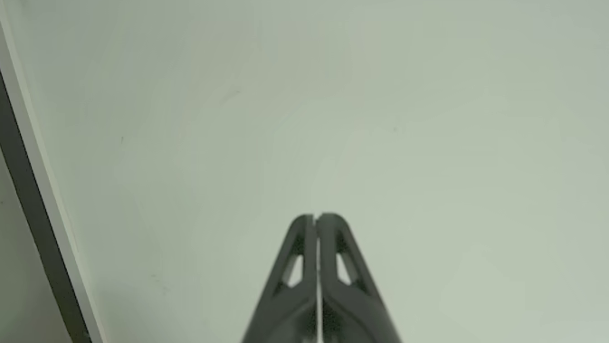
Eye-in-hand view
### How long would a straight line from the surface at x=434, y=23 to the surface at x=204, y=309 be?
Looks like 62.5 centimetres.

### how far away is the surface at x=525, y=286 from the camera in this shot
Around 76.2 centimetres.

### So how far away from us is the surface at x=186, y=278 in this picture?
I'd estimate 78.6 centimetres.

